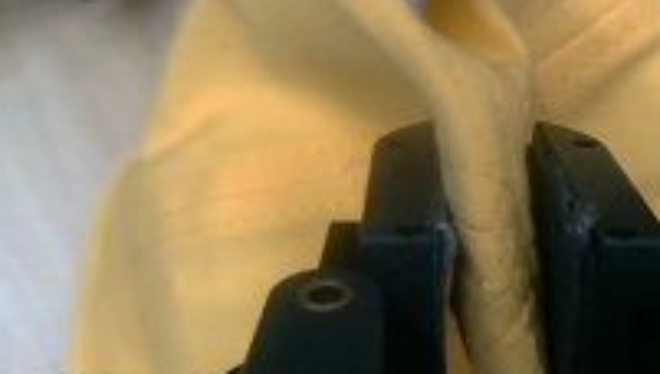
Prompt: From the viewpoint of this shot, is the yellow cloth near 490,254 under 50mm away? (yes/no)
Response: No.

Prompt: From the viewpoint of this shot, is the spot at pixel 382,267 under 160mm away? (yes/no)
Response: Yes.

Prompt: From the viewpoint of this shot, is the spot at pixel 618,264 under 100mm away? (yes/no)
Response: Yes.

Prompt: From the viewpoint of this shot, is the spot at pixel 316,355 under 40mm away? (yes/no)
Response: No.

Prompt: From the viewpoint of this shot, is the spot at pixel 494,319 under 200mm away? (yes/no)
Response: Yes.

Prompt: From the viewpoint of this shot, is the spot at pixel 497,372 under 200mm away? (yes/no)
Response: Yes.

